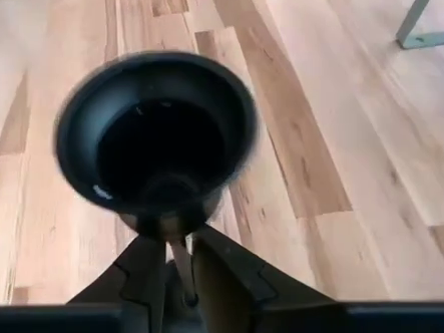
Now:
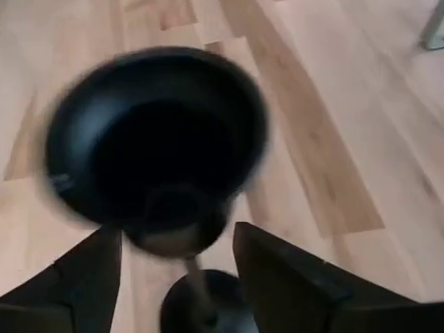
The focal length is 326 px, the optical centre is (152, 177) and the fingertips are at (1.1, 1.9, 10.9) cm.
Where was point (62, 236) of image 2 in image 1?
[51, 210]
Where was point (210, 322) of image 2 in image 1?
[192, 304]
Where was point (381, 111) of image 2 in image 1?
[357, 104]
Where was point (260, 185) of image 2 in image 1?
[243, 170]
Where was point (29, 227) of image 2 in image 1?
[19, 201]
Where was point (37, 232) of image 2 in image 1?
[27, 205]
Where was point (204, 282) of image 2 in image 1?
[188, 262]
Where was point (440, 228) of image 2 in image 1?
[401, 212]
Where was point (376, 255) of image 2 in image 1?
[343, 234]
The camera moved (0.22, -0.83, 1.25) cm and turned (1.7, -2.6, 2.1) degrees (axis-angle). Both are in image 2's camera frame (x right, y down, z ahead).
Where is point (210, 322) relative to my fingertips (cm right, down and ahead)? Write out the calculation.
Match in image 1: (192, 304)
Lens distortion: small
Without the rotation = (192, 304) rotated by (-1.7, 2.6, -2.1) degrees = (213, 314)
Disparity in y = 314 - 322 = -8 px, too small to triangulate
Depth by eye ≈ 19.9 cm
Right of the camera = (x - centre x) × depth / focal length = (210 - 152) × 19.9 / 326 = 3.5 cm
Down from the camera = (y - centre y) × depth / focal length = (322 - 177) × 19.9 / 326 = 8.9 cm
From the fingertips = (right, down, depth) - fingertips = (3.5, 8.9, 19.9) - (1.1, 1.9, 10.9) = (2.4, 7.0, 9.0) cm
Would closing now pinch that exact spot? no
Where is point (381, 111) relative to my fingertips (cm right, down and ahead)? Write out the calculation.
Match in image 1: (357, 104)
Lens distortion: small
Without the rotation = (357, 104) rotated by (-1.7, 2.6, -2.1) degrees = (374, 104)
Disparity in x = 374 - 381 = -7 px, too small to triangulate
Depth by eye ≈ 27.3 cm
Right of the camera ≈ 19.4 cm
Down from the camera ≈ -5.5 cm
From the fingertips = (right, down, depth) - fingertips = (19.4, -5.5, 27.3) - (1.1, 1.9, 10.9) = (18.3, -7.4, 16.4) cm
Would closing now pinch that exact spot? no
